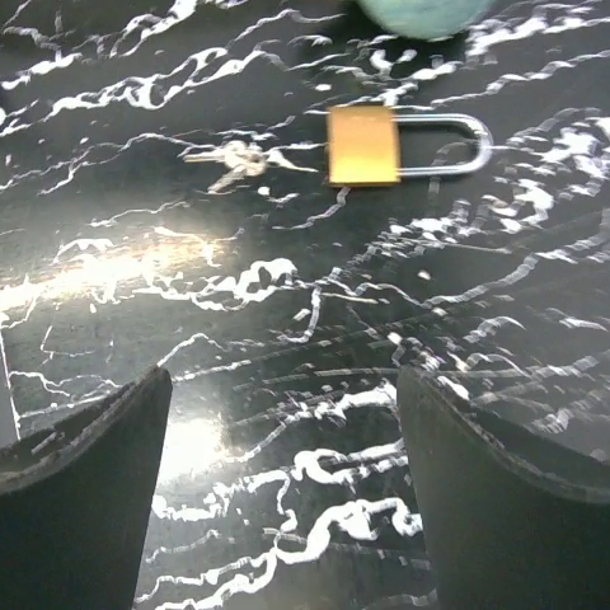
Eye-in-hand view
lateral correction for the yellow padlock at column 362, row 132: right
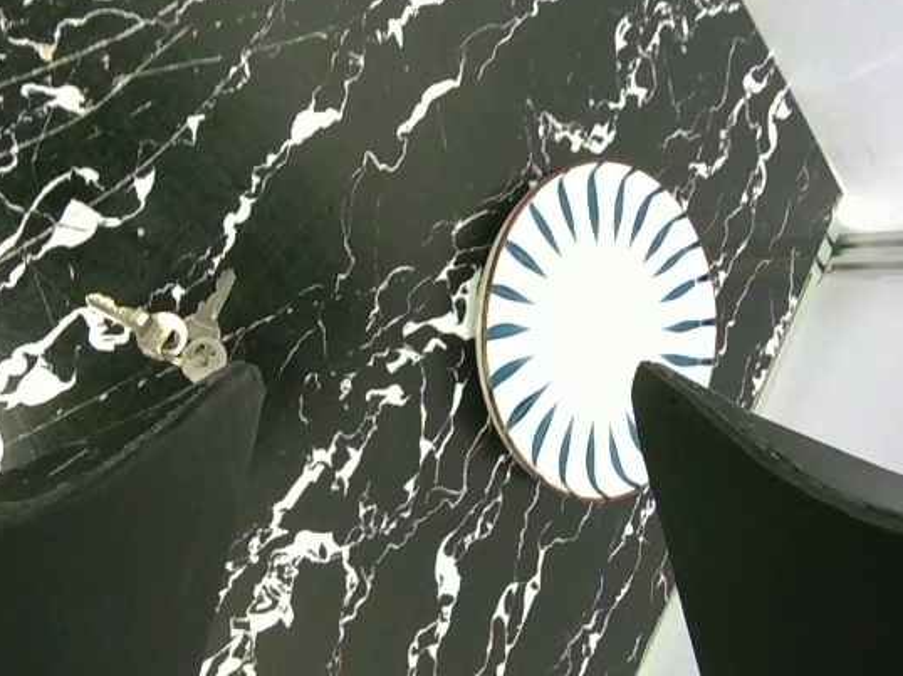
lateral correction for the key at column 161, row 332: left
